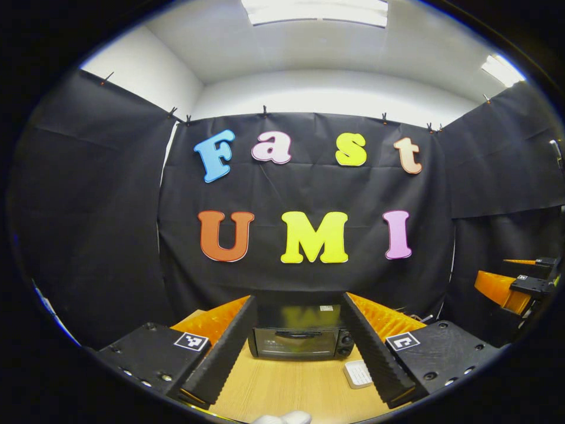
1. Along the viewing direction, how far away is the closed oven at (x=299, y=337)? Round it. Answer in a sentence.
Looking through the camera, the closed oven at (x=299, y=337) is about 43cm away.
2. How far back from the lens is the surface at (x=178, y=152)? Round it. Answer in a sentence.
Along the camera's viewing axis, the surface at (x=178, y=152) is 105cm out.
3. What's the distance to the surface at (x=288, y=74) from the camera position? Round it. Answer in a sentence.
The depth of the surface at (x=288, y=74) is 137cm.
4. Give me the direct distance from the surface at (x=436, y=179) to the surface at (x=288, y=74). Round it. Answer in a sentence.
Between the surface at (x=436, y=179) and the surface at (x=288, y=74), the distance is 167cm.
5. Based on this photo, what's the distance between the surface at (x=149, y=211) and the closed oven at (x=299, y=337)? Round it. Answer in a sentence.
Taking depth into account, the surface at (x=149, y=211) and the closed oven at (x=299, y=337) are 97cm apart.
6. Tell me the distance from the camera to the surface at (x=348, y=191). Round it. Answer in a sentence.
The surface at (x=348, y=191) lies at roughly 97cm from the camera.
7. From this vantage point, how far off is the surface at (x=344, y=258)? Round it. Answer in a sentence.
The surface at (x=344, y=258) lies at roughly 88cm from the camera.
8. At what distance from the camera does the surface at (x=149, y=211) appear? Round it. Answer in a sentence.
The range from the camera to the surface at (x=149, y=211) is 85cm.
